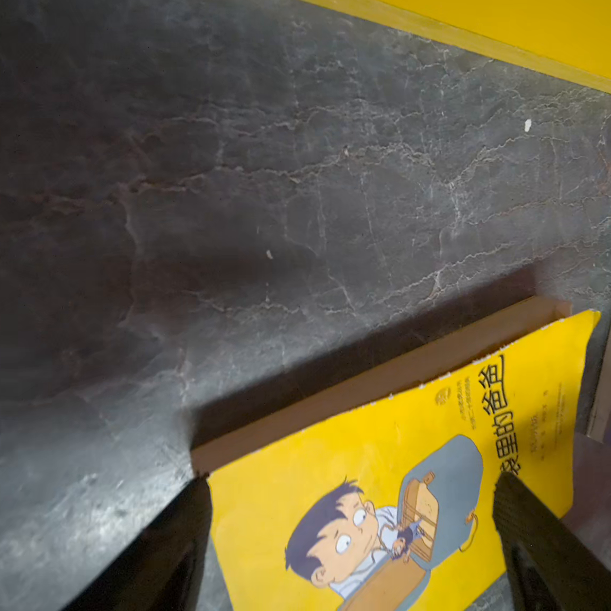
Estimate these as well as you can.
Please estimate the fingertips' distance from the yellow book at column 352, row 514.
About 6.7 cm.
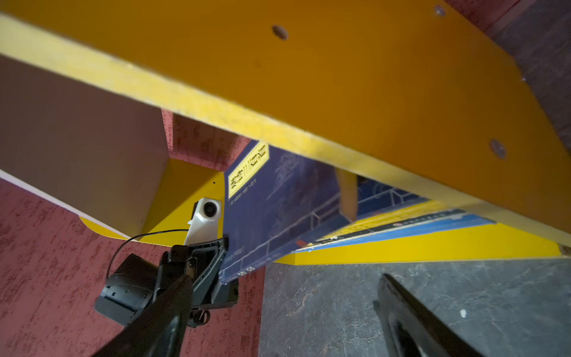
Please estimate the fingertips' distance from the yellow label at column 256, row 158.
About 13.2 cm.
